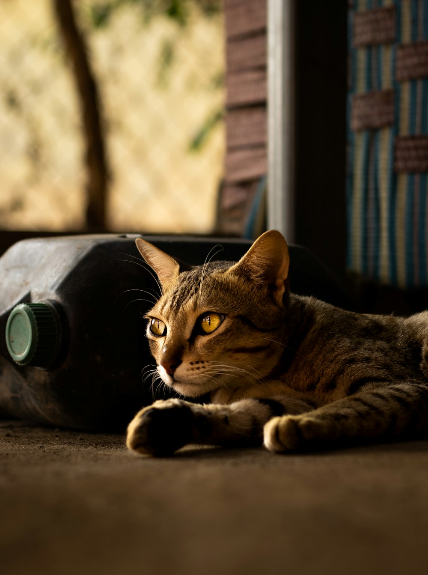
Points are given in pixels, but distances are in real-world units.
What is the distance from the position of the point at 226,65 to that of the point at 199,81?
48 cm

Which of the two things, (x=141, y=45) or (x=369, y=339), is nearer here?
(x=369, y=339)

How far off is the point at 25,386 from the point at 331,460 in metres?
1.08

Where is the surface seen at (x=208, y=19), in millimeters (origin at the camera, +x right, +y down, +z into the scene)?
(-37, -1716, 3994)

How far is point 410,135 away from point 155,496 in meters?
2.14

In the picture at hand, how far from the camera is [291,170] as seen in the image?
2627 mm

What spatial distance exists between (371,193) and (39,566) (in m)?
2.35

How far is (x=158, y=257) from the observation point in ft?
6.08

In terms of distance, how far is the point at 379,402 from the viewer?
1440 millimetres

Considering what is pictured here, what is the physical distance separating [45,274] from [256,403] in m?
0.80

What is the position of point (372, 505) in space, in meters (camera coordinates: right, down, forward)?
(0.24, 0.33, 0.94)

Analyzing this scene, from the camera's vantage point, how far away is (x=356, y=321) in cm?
182

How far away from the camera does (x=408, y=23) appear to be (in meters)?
2.59

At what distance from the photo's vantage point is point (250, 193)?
3.46 metres

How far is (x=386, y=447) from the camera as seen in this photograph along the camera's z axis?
1378 millimetres

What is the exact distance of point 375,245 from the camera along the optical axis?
2799 millimetres

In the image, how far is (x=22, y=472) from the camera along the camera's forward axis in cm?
116

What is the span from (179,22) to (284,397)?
2967 millimetres

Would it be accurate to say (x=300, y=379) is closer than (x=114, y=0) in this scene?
Yes

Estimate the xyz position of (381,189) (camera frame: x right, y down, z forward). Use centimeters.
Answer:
(74, -43, 275)

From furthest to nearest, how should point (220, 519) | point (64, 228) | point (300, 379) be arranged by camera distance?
point (64, 228)
point (300, 379)
point (220, 519)

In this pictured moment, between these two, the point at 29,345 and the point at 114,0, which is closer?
the point at 29,345

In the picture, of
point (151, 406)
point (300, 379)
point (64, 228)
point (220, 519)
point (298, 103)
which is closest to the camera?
point (220, 519)
